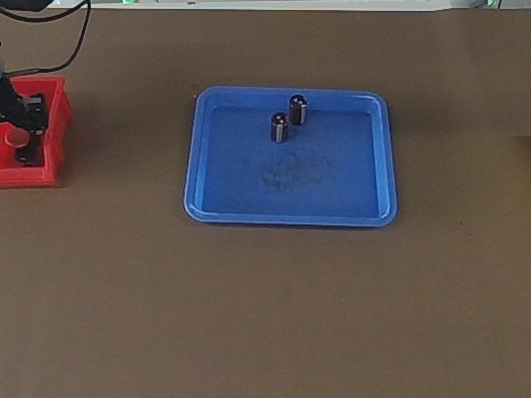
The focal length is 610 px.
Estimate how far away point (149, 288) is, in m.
0.900
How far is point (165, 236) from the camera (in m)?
0.949
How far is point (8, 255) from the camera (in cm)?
92.3
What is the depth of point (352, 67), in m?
1.159
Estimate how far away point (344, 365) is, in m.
0.843
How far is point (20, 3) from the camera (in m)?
0.746
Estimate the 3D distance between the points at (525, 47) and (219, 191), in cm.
66.1
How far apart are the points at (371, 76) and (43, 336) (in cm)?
69.8
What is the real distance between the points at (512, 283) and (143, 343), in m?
0.545
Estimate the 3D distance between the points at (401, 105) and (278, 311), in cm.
44.0
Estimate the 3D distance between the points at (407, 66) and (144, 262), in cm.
60.1
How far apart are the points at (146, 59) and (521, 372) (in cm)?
81.2
